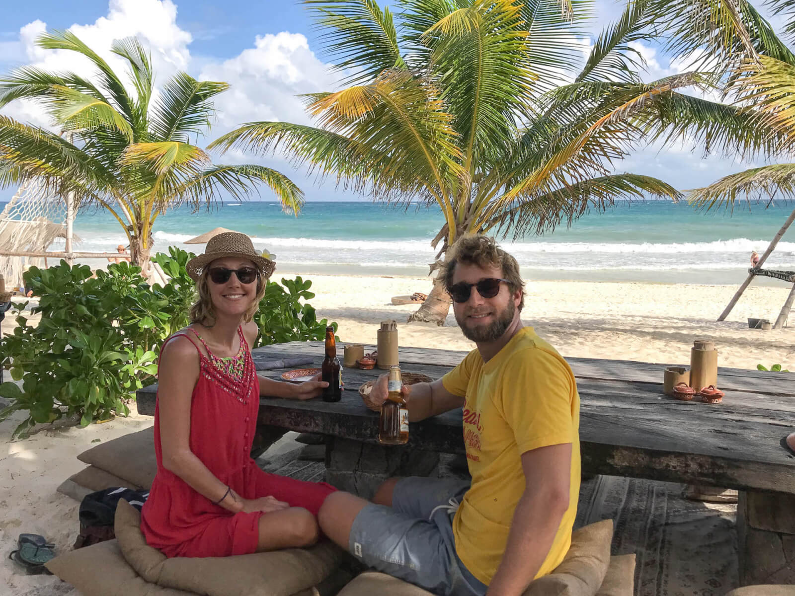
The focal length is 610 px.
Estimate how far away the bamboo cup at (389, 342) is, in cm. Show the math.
Opposite edges: (385, 321), (387, 370)
Real size ≈ 25.3 cm
Size in pixels = √((387 - 385)² + (370 - 321)²) = 49 px
Distance = focal length · real size / size in pixels = 610 · 25.3 / 49 = 315.0 cm
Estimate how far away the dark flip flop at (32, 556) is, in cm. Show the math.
Opposite edges: (9, 554), (55, 554)
Real size ≈ 21.4 cm
Size in pixels = 55 - 9 = 46 px
Distance = focal length · real size / size in pixels = 610 · 21.4 / 46 = 283.8 cm
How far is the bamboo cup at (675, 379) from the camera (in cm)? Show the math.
Opposite edges: (672, 365), (672, 395)
Real size ≈ 13.0 cm
Size in pixels = 395 - 365 = 30 px
Distance = focal length · real size / size in pixels = 610 · 13.0 / 30 = 264.3 cm
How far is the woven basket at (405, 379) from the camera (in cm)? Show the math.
Opposite edges: (367, 408), (426, 375)
Real size ≈ 29.1 cm
Size in pixels = √((426 - 367)² + (408 - 375)²) = 68 px
Distance = focal length · real size / size in pixels = 610 · 29.1 / 68 = 261.0 cm
